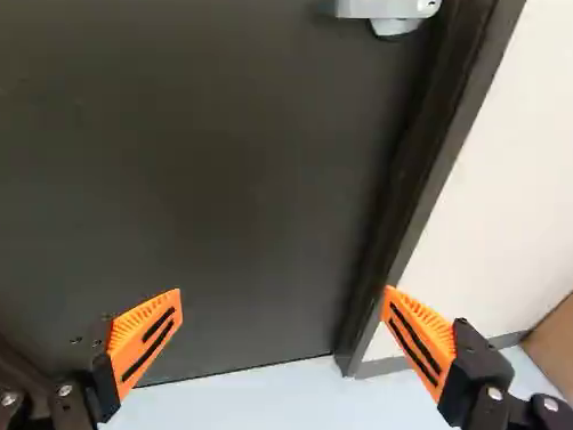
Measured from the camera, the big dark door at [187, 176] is 46.5 cm away.
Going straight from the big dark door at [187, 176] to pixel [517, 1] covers 48.9 cm.
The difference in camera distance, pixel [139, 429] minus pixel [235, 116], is 35.2 cm.
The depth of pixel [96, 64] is 35.2 cm.
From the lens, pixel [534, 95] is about 43.8 cm away.
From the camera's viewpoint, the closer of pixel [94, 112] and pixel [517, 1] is pixel [517, 1].
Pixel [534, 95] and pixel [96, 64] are 63.2 cm apart.
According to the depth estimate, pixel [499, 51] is 35.9 cm from the camera.
